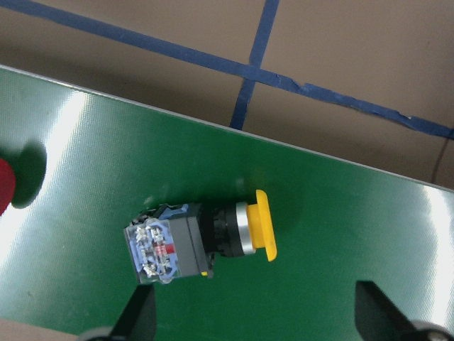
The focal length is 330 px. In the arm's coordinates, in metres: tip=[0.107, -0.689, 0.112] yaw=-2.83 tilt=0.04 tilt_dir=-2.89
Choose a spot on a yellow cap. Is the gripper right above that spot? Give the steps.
Yellow cap: at (259, 216)
Where the gripper would land: (244, 255)
Gap right in the picture: about 0.005 m
Gap up in the picture: about 0.033 m
Picture right, in the arm's axes = (cos(yaw), sin(yaw)) = (cos(-2.83), sin(-2.83)) = (-0.952, -0.307)
Picture up, in the arm's axes = (-sin(yaw), cos(yaw)) = (0.307, -0.952)
Move = gap right * picture right + gap up * picture up = 0.005 * (-0.952, -0.307) + 0.033 * (0.307, -0.952) = (0.005, -0.033) m
Target = tip + move = (0.107, -0.689) + (0.005, -0.033) = (0.112, -0.722) m
Distance to move = sqrt(0.005^2 + (-0.033)^2) = 0.033 m
Lined up (within 0.02 m)? 0.033 >= 0.02, so no
